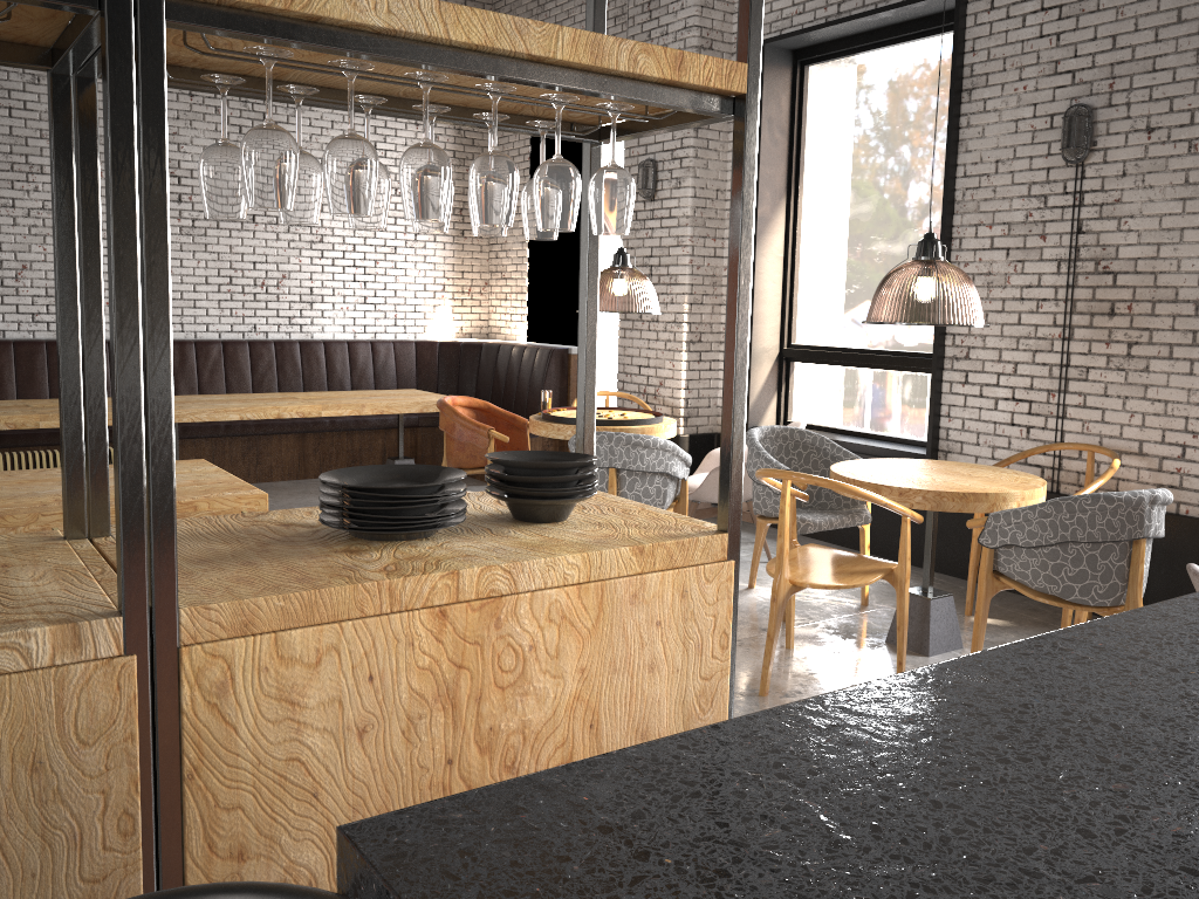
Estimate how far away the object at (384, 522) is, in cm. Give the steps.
Edge pixels: (320, 520), (465, 512)
Actual size ≈ 30.8 cm
Size in the image = √((465 - 320)² + (520 - 512)²) = 145 px
Focal length ≈ 1040 px
Depth = focal length × actual size / size in the image = 1040 × 30.8 / 145 = 220.9 cm
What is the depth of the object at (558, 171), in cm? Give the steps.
Edge pixels: (558, 91), (558, 231)
Actual size ≈ 28.7 cm
Size in the image = 231 - 91 = 140 px
Depth = focal length × actual size / size in the image = 1040 × 28.7 / 140 = 213.2 cm
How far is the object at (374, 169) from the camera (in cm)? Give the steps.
Edge pixels: (369, 94), (369, 231)
Actual size ≈ 29.0 cm
Size in the image = 231 - 94 = 137 px
Depth = focal length × actual size / size in the image = 1040 × 29.0 / 137 = 220.1 cm
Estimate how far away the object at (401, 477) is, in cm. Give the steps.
Edge pixels: (319, 479), (463, 479)
Actual size ≈ 30.3 cm
Size in the image = 463 - 319 = 144 px
Depth = focal length × actual size / size in the image = 1040 × 30.3 / 144 = 218.8 cm
